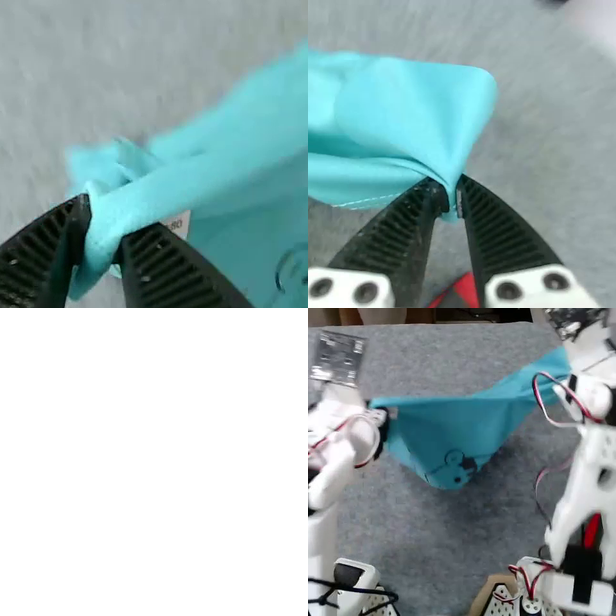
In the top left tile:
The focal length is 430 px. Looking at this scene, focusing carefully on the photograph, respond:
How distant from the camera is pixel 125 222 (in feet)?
0.385

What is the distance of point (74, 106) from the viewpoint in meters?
0.424

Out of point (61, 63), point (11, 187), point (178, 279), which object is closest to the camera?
point (178, 279)

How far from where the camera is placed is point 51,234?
0.366 ft

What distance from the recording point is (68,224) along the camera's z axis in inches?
4.52

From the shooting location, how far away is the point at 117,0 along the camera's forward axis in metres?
0.483

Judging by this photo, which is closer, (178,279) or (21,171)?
(178,279)

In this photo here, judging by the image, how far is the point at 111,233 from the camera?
0.116 meters

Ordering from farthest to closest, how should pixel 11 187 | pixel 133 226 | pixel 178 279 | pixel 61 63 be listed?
pixel 61 63 → pixel 11 187 → pixel 133 226 → pixel 178 279

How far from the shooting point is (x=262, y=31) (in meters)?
0.456

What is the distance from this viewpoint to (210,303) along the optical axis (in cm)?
8.9

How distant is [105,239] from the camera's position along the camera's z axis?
0.381ft

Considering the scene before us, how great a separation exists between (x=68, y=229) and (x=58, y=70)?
1.162ft

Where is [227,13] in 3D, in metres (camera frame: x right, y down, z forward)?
(0.078, -0.150, 0.468)

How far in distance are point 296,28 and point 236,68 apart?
80 millimetres

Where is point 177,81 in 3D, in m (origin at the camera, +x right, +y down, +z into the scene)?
(0.024, -0.072, 0.433)

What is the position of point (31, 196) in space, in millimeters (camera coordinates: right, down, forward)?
(-110, 38, 383)

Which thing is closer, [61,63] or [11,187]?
[11,187]

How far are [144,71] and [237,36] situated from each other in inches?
4.12

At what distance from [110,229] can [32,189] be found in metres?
0.287

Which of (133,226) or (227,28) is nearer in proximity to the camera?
(133,226)

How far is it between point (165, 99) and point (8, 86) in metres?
0.164

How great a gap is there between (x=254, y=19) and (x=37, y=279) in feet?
1.401
